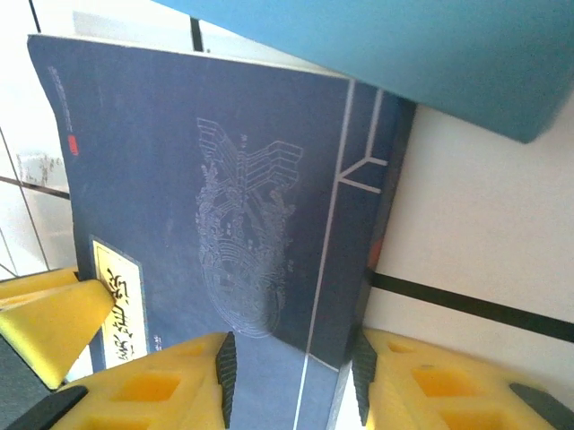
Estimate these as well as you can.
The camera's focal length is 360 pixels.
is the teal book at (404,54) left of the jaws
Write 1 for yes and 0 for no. 0
